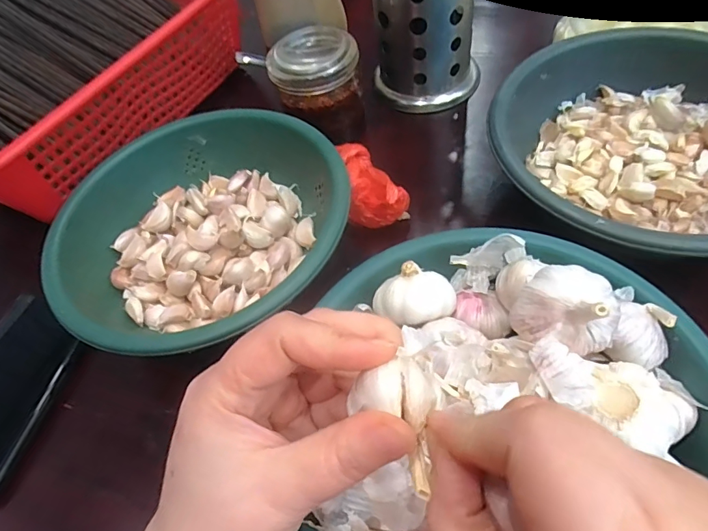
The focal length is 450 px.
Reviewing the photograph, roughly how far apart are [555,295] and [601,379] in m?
0.043

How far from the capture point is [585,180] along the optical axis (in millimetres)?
365

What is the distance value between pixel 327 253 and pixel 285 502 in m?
0.176

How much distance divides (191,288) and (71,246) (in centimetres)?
9.9

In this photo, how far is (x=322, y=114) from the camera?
42.4 centimetres

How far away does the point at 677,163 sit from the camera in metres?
0.353

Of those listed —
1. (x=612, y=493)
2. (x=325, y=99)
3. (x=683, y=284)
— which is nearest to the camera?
(x=612, y=493)

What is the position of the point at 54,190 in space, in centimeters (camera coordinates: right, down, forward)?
(-27.3, -6.9, 41.4)

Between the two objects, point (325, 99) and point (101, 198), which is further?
point (325, 99)

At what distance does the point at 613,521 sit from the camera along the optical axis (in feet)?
0.321

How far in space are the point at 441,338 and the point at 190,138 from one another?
11.81 inches

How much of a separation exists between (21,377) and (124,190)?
167 mm

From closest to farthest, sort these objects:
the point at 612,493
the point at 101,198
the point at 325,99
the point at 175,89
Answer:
the point at 612,493
the point at 101,198
the point at 325,99
the point at 175,89

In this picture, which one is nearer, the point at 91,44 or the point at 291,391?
the point at 291,391

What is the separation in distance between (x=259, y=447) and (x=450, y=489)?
0.066 m

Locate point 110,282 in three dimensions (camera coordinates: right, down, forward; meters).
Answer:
(-0.197, 0.014, 0.368)

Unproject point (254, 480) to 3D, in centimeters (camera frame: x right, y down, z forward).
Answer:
(-3.4, 7.3, 15.5)

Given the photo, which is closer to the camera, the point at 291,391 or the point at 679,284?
the point at 291,391

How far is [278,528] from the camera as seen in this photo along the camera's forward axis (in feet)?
0.507

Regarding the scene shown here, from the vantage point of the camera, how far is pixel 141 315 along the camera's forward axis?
0.349 meters

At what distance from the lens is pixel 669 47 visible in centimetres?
39.7

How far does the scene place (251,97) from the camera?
58.9 cm

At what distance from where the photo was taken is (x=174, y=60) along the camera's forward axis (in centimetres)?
45.4
